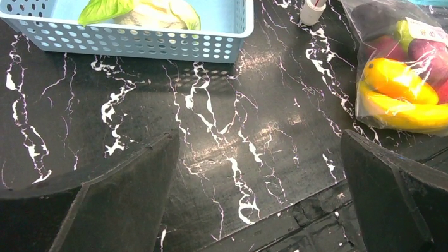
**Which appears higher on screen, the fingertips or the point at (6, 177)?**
The fingertips.

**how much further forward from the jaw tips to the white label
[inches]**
9.7 inches.

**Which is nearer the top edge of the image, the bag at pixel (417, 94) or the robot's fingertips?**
The bag at pixel (417, 94).

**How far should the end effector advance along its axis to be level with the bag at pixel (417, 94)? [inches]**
7.1 inches.

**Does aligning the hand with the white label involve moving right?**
Yep.

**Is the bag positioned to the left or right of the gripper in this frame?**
Right.

